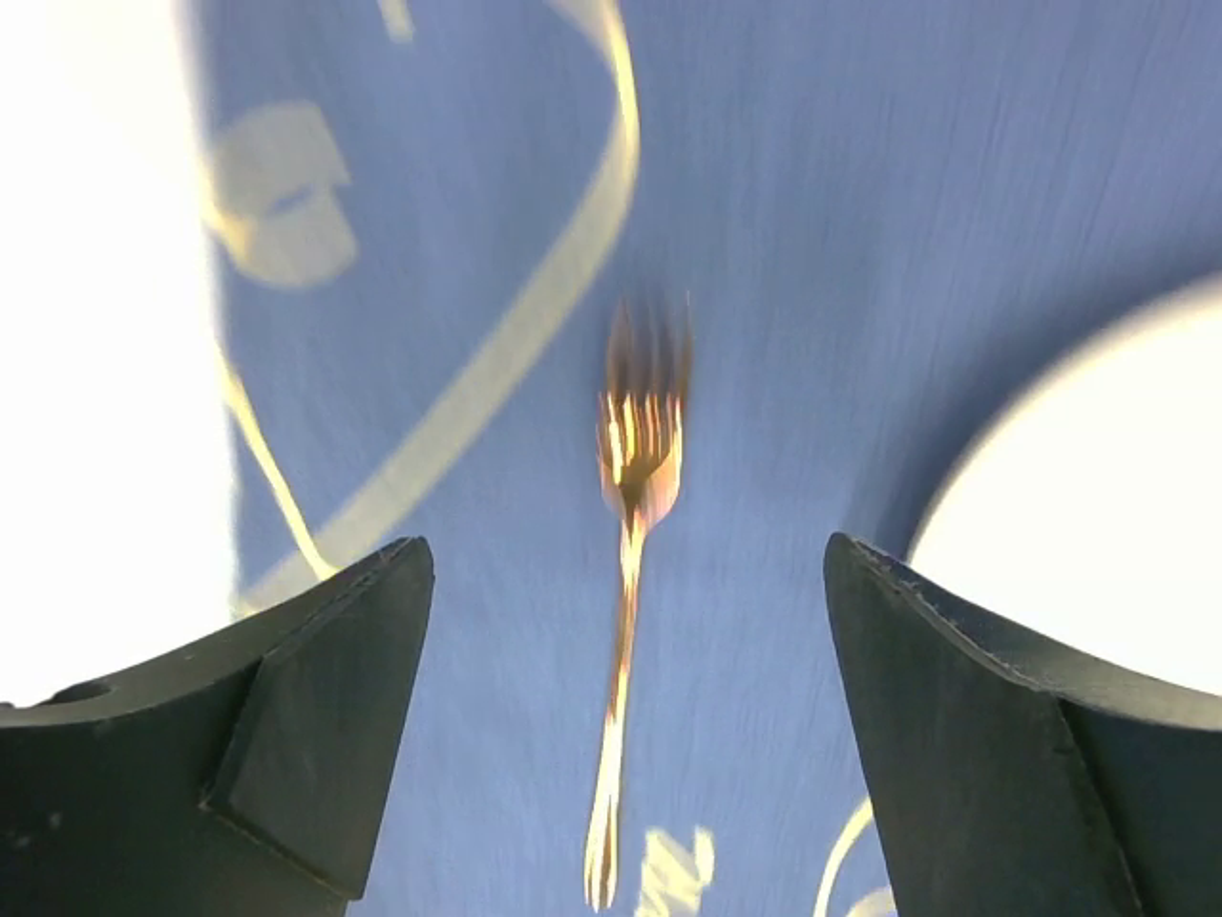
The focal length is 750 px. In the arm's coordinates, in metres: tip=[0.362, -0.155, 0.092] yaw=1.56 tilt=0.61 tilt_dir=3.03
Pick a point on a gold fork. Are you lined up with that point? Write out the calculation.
Gold fork: at (642, 402)
Going straight down, the gripper lands at: (611, 459)
Offset right in the image: about 0.009 m
Offset up in the image: about 0.017 m
Image right, in the arm's axes = (cos(yaw), sin(yaw)) = (cos(1.56), sin(1.56)) = (0.011, 1.000)
Image up, in the arm's axes = (-sin(yaw), cos(yaw)) = (-1.000, 0.011)
Move = offset right * image right + offset up * image up = 0.009 * (0.011, 1.000) + 0.017 * (-1.000, 0.011) = (-0.017, 0.009) m
New position = tip + move = (0.362, -0.155) + (-0.017, 0.009) = (0.345, -0.146) m
Distance to move = sqrt((-0.017)^2 + 0.009^2) = 0.019 m
Lined up (within 0.02 m)? 0.019 < 0.02, so yes
